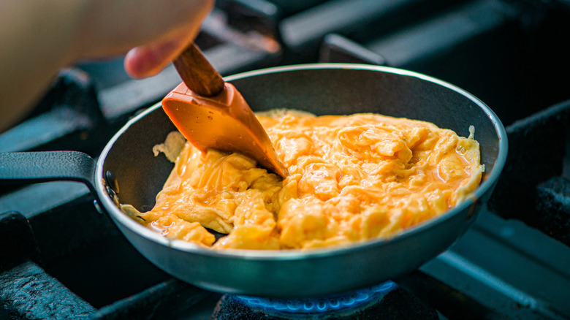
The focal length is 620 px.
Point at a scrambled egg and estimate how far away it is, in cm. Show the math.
Location: (317, 186)
Endpoints: (124, 210), (478, 160)
Apparent span = sqrt((478 - 124)^2 + (210 - 160)^2) = 358 px
Actual span ≈ 20.9 cm
Distance from the camera = focal length * actual span / apparent span = 620 * 20.9 / 358 = 36.2 cm
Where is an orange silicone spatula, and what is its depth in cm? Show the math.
Location: (216, 113)
Endpoints: (174, 61), (282, 176)
Apparent span = sqrt((282 - 174)^2 + (176 - 61)^2) = 158 px
Actual span ≈ 9.0 cm
Distance from the camera = focal length * actual span / apparent span = 620 * 9.0 / 158 = 35.3 cm
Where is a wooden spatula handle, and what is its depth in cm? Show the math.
Location: (198, 72)
Endpoints: (182, 52), (216, 94)
Apparent span = sqrt((216 - 182)^2 + (94 - 52)^2) = 54 px
Actual span ≈ 2.9 cm
Distance from the camera = focal length * actual span / apparent span = 620 * 2.9 / 54 = 33.3 cm
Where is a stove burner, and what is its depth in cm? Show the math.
Location: (321, 302)
Endpoints: (236, 296), (397, 286)
Apparent span = sqrt((397 - 236)^2 + (296 - 286)^2) = 161 px
Actual span ≈ 8.8 cm
Distance from the camera = focal length * actual span / apparent span = 620 * 8.8 / 161 = 33.9 cm
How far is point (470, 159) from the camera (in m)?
0.36
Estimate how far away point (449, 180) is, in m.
0.35
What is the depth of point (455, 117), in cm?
38.7
